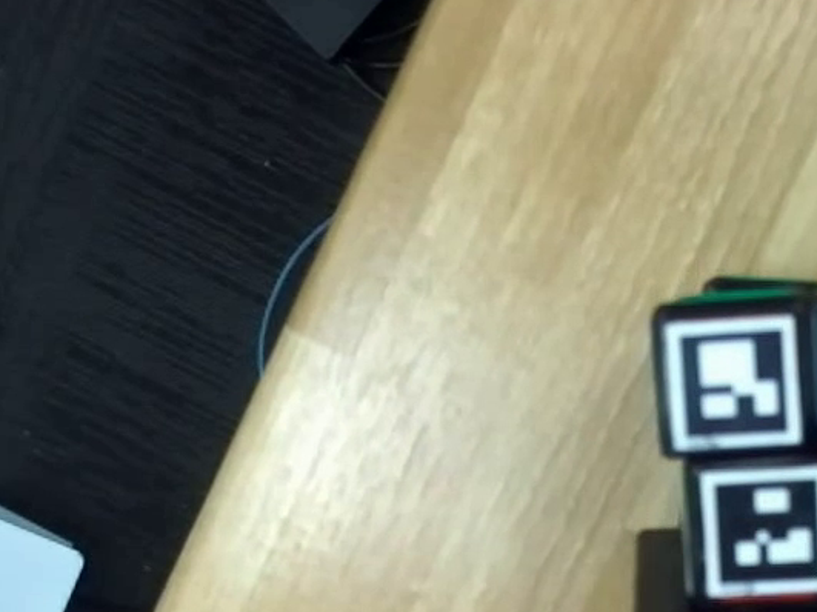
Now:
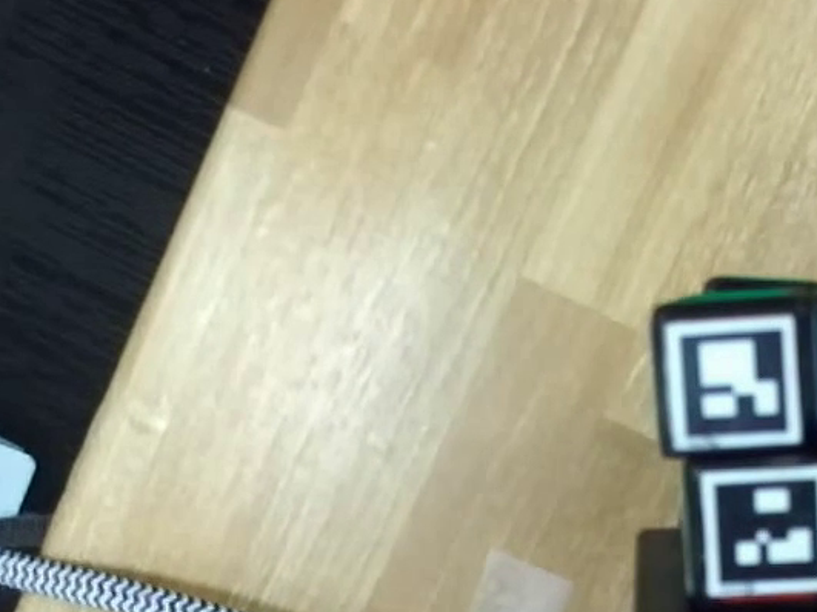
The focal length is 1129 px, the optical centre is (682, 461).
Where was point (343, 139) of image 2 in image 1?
[418, 369]
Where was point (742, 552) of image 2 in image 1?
moved
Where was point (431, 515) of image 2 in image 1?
out of view
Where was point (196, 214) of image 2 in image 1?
[246, 452]
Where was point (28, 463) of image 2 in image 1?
[76, 558]
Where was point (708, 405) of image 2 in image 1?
moved
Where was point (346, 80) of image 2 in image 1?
[423, 303]
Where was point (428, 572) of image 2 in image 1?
out of view
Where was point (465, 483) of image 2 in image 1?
out of view
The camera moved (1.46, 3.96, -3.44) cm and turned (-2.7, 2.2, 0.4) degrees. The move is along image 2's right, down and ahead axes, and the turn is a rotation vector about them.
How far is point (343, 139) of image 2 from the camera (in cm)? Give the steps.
In image 1: (418, 369)
Lens distortion: small
Without the rotation = (418, 369) rotated by (2.7, -2.2, -0.4) degrees = (370, 316)
Parallax in y = 316 - 139 = 177 px
Pixels from centre = 316 - 461 = -145 px
Depth = (focal length * move down - pixels from centre * move ahead) / parallax = (1129 * 3.96 - (-145) * (-3.44)) / 177 = (4470.84 - 498.8) / 177 = 3972.04 / 177 = 22.4 cm
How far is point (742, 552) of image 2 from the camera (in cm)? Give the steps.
In image 1: it moved, so can't triangulate
Estimated depth ≈ 12.9 cm
